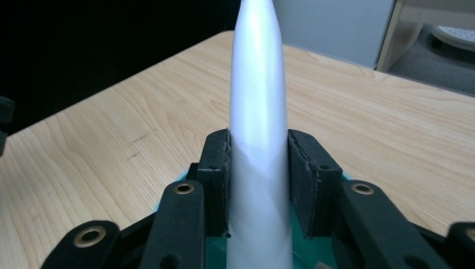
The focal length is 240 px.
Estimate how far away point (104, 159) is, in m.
0.263
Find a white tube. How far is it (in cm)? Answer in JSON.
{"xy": [259, 242], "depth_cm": 8.9}
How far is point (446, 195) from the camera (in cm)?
19.0
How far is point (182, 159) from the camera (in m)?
0.250
